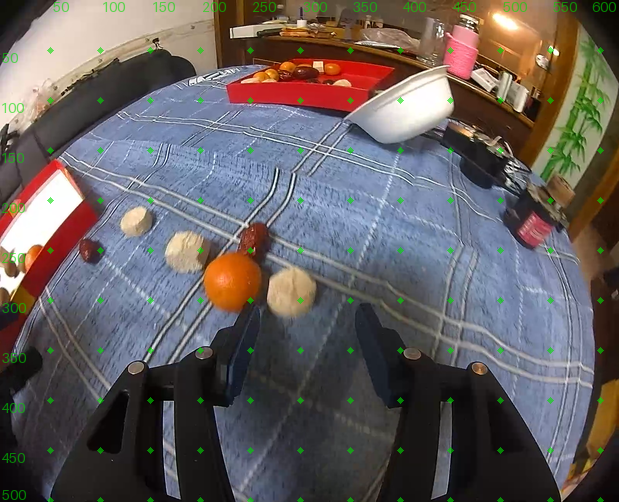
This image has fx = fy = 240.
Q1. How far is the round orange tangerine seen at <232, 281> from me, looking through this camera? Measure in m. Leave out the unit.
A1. 0.116

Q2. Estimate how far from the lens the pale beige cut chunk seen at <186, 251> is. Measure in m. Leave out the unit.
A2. 0.133

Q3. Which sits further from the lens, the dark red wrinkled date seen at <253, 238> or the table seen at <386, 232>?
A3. table

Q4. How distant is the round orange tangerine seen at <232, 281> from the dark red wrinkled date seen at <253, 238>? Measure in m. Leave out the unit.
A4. 0.039

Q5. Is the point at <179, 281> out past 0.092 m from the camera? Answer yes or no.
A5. Yes

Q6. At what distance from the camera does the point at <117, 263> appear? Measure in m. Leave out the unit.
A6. 0.146

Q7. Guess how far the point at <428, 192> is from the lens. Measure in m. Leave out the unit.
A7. 0.206

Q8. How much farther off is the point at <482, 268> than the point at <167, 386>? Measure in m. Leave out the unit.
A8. 0.091

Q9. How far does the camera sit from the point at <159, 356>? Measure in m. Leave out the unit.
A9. 0.113

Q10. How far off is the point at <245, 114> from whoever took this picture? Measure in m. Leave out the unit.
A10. 0.291

